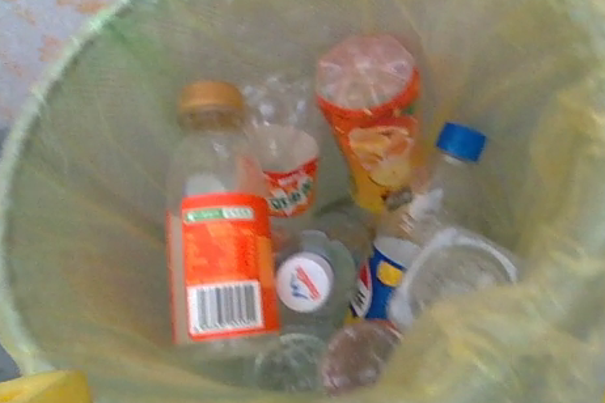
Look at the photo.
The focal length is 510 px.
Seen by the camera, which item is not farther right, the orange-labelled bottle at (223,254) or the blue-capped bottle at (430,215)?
the orange-labelled bottle

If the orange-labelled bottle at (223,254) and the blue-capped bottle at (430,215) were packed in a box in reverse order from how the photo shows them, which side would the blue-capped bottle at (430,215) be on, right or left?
left

